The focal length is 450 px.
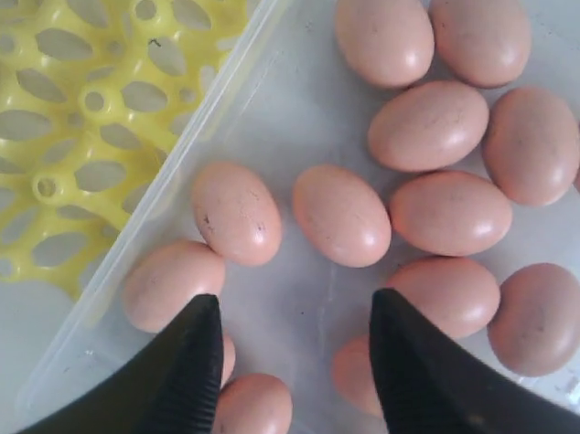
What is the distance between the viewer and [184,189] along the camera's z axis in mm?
241

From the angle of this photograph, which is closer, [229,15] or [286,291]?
[229,15]

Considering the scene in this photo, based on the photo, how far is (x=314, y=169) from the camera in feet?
0.77

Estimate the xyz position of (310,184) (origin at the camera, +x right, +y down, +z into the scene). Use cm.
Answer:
(1.0, -1.7, 22.7)

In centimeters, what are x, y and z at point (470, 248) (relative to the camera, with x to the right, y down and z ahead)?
(8.9, 1.5, 22.4)

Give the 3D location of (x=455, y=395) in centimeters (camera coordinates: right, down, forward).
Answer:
(2.5, 2.7, 7.1)

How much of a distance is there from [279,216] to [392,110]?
8.0 cm

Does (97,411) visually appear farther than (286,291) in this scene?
No

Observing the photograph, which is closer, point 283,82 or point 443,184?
point 443,184

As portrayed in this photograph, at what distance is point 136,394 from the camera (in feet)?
0.24

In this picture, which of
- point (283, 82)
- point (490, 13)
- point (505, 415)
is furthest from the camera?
point (283, 82)

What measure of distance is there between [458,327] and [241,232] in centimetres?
11.6

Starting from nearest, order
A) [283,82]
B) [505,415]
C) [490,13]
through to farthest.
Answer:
[505,415] → [490,13] → [283,82]

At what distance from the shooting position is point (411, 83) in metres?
0.23

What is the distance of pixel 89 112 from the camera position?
0.22 metres

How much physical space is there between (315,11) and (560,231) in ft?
0.62

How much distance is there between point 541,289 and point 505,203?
45 mm

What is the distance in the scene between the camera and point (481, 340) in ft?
0.90

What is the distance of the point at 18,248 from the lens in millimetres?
236

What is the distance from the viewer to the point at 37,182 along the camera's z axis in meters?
0.23

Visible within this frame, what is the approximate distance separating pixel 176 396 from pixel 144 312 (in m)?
0.16

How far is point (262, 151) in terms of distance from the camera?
26.2 cm

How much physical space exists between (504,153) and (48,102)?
0.23 m
